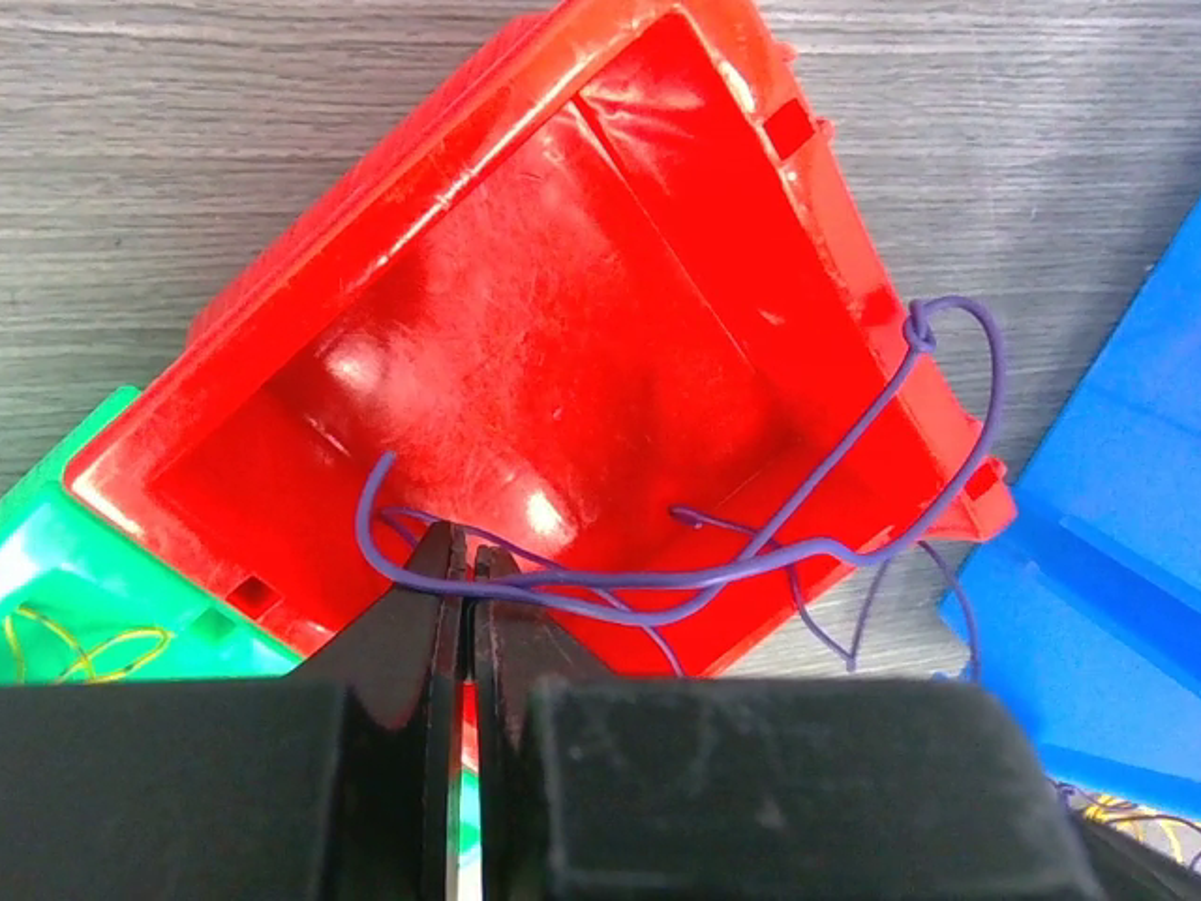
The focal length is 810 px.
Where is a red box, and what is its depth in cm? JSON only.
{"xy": [577, 308], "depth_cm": 20.7}
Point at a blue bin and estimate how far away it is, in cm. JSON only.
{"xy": [1124, 586], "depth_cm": 23.0}
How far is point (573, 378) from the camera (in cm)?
21.6
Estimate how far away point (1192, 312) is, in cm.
23.5
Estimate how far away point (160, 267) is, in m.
0.182
